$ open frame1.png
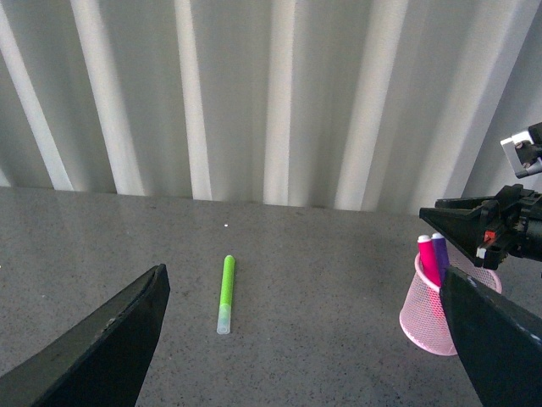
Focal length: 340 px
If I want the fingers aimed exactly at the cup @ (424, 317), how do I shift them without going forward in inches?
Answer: 6.6 in right, 9.2 in down
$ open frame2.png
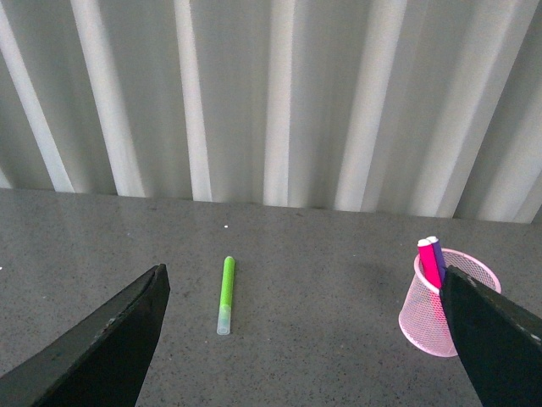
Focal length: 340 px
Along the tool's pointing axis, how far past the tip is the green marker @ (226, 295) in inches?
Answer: Around 10.1 in
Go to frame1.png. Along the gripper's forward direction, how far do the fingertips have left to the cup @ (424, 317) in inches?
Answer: Around 7.6 in
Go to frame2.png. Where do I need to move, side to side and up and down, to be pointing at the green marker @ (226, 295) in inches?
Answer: 2.7 in left, 10.2 in down
